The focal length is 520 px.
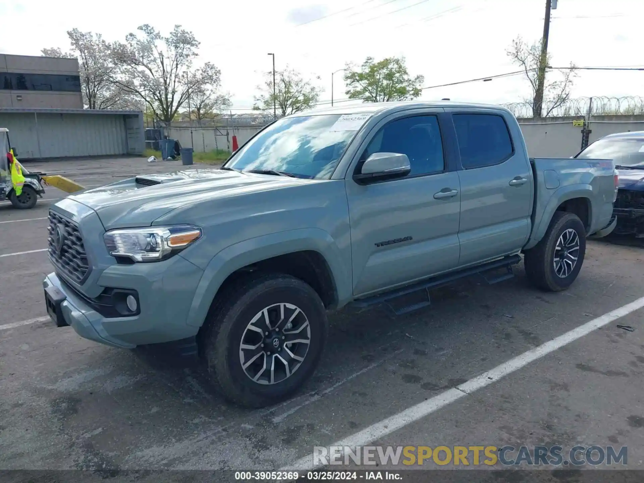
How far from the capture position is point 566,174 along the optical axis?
5539 millimetres

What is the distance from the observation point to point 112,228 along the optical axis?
307 centimetres

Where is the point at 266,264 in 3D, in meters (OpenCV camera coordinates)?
(-0.39, 0.16, 3.58)

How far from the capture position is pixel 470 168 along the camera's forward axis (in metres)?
4.64

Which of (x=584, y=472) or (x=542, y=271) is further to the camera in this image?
(x=542, y=271)

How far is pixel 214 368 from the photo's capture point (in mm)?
3211

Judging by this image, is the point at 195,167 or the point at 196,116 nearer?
the point at 195,167

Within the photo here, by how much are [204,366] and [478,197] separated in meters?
2.77

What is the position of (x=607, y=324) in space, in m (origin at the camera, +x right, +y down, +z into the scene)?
(2.70, 0.79, 4.89)

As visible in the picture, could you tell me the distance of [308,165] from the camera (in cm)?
402

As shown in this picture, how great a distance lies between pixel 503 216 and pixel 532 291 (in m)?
1.41

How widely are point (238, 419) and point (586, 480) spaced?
2.05 metres

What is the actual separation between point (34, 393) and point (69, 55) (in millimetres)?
57555

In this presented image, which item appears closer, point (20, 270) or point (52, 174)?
point (20, 270)

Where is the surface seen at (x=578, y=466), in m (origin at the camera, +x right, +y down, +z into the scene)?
(1.43, 1.26, 2.89)

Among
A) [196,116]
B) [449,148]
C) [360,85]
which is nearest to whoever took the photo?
[449,148]

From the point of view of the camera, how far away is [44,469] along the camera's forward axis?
9.46ft

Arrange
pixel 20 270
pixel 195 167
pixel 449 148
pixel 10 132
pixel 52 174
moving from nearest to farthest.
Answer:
pixel 449 148
pixel 195 167
pixel 20 270
pixel 52 174
pixel 10 132

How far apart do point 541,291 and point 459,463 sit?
135 inches

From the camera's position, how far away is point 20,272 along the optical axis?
681 centimetres

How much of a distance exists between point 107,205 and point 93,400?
4.62 ft

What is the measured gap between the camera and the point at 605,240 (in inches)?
338

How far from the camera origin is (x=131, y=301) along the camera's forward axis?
3006 millimetres
